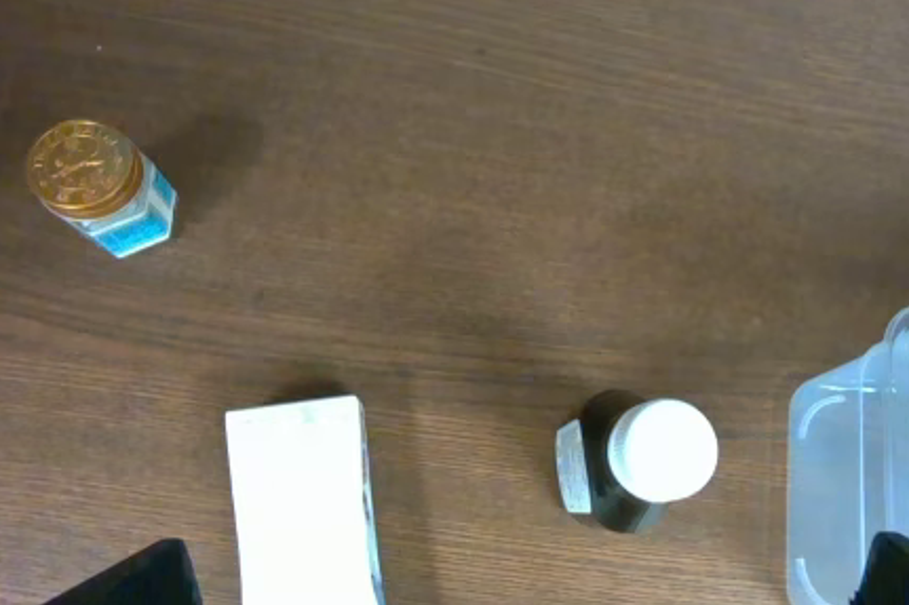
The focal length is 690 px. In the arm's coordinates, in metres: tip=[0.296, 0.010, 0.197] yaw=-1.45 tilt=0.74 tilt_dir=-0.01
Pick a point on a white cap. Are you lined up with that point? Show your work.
White cap: at (640, 464)
Where the gripper would land if lowered vertically: (473, 542)
Error right in the picture: about 0.043 m
Error up in the picture: about 0.025 m
Picture right, in the arm's axes = (cos(yaw), sin(yaw)) = (cos(-1.45), sin(-1.45)) = (0.121, -0.993)
Picture up, in the arm's axes = (-sin(yaw), cos(yaw)) = (0.993, 0.121)
Move = error right * picture right + error up * picture up = 0.043 * (0.121, -0.993) + 0.025 * (0.993, 0.121) = (0.030, -0.040) m
Goal = tip + move = (0.296, 0.010) + (0.030, -0.040) = (0.326, -0.030) m
Length of the move = sqrt(0.030^2 + (-0.040)^2) = 0.050 m
Lined up (within 0.02 m)? 0.050 >= 0.02, so no
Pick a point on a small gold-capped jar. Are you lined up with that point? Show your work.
Small gold-capped jar: at (102, 186)
Where the gripper would land if lowered vertically: (473, 542)
Error right in the picture: about -0.149 m
Error up in the picture: about 0.131 m
Picture right, in the arm's axes = (cos(yaw), sin(yaw)) = (cos(-1.45), sin(-1.45)) = (0.121, -0.993)
Picture up, in the arm's axes = (-sin(yaw), cos(yaw)) = (0.993, 0.121)
Move = error right * picture right + error up * picture up = -0.149 * (0.121, -0.993) + 0.131 * (0.993, 0.121) = (0.112, 0.164) m
Goal = tip + move = (0.296, 0.010) + (0.112, 0.164) = (0.408, 0.174) m
Length of the move = sqrt(0.112^2 + 0.164^2) = 0.199 m
Lined up (within 0.02 m)? 0.199 >= 0.02, so no
